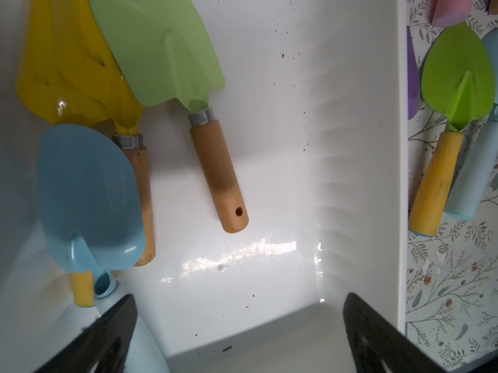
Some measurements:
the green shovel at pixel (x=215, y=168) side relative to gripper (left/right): Left
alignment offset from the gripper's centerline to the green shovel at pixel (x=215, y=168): Left: 0.016 meters, up: 0.033 meters
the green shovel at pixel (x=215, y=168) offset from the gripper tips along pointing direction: 0.072 meters
